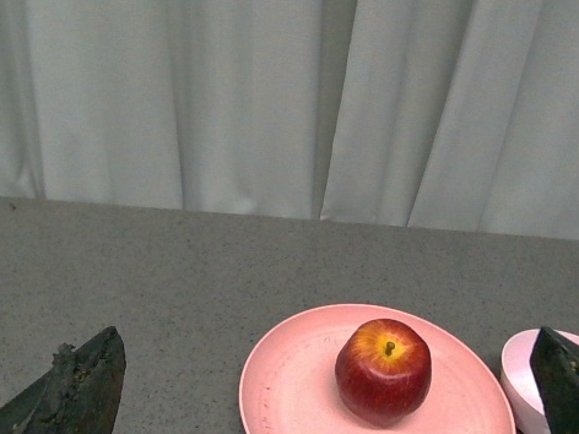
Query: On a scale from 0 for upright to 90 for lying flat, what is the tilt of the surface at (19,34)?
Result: 2 deg
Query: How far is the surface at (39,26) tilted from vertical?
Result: 2 deg
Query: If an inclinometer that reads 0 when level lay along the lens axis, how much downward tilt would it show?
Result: 29 deg
